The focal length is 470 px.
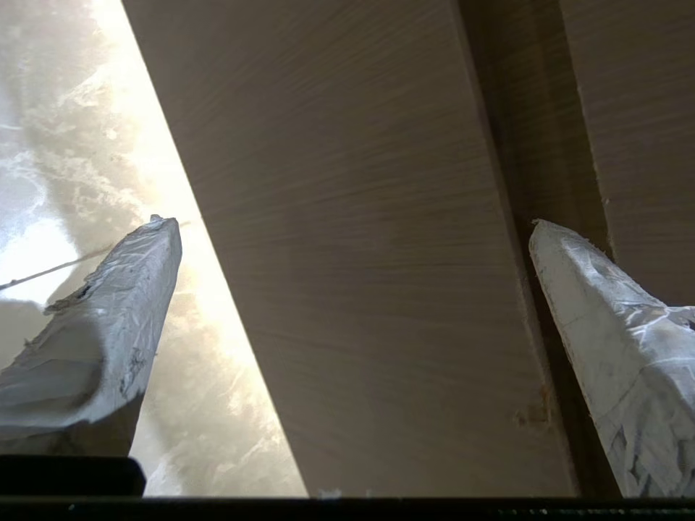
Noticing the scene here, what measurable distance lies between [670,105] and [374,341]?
6.30 inches

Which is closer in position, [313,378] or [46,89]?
[313,378]

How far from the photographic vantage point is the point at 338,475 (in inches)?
13.00

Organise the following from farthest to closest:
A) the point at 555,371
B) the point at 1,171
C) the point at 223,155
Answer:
the point at 1,171 > the point at 223,155 > the point at 555,371

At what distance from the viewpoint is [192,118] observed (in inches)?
12.36

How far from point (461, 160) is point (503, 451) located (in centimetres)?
11.9

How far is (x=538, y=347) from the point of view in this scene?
17.0cm

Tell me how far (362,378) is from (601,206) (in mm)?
161

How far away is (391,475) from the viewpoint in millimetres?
265

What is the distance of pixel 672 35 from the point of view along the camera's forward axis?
0.106 metres

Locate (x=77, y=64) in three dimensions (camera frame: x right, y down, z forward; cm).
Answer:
(-29.4, -21.3, 48.9)

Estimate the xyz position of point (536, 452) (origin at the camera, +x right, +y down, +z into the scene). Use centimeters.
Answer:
(7.1, 7.3, 17.9)

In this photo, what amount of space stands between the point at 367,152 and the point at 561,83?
8.7 centimetres

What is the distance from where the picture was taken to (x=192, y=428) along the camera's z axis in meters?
0.551

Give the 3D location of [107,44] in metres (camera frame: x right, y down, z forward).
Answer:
(-0.271, -0.244, 0.508)

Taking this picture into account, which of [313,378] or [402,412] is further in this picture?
[313,378]

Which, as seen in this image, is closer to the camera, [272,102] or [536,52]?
[536,52]

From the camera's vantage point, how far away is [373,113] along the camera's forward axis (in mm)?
191

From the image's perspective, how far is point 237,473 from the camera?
1.920ft

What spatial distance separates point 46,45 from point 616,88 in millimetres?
553

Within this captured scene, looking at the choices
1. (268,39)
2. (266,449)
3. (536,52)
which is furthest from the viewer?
(266,449)

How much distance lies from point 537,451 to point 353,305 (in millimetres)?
105

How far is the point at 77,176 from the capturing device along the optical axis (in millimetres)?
484
